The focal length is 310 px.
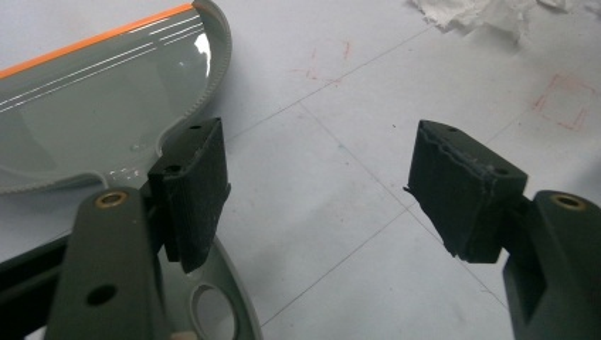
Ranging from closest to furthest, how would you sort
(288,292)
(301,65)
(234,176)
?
(288,292)
(234,176)
(301,65)

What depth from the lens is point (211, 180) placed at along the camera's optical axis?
95 mm

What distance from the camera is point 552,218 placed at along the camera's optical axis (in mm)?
65

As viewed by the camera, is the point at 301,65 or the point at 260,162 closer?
the point at 260,162

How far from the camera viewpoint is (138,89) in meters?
0.20

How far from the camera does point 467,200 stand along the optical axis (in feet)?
0.26

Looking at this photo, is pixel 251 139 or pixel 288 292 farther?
pixel 251 139

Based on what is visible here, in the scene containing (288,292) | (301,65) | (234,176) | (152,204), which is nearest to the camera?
(152,204)

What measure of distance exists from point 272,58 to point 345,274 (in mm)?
151

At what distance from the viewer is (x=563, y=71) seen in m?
0.20

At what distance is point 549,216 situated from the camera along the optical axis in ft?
0.22

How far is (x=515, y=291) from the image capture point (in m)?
0.07

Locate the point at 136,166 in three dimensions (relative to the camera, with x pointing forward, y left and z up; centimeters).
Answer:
(16.0, 8.5, 0.2)

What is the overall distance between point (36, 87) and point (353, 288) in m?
0.23

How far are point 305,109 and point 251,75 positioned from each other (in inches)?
1.84

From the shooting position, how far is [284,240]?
147mm

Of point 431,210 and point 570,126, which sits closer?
point 431,210

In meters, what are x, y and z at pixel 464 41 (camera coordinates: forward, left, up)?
(0.221, -0.120, 0.093)

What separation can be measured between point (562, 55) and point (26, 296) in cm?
30.1

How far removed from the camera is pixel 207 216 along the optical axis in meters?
0.09

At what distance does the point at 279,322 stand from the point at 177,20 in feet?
0.72

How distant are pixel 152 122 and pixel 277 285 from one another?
4.79 inches

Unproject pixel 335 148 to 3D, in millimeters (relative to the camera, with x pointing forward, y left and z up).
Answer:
(175, -21, 12)
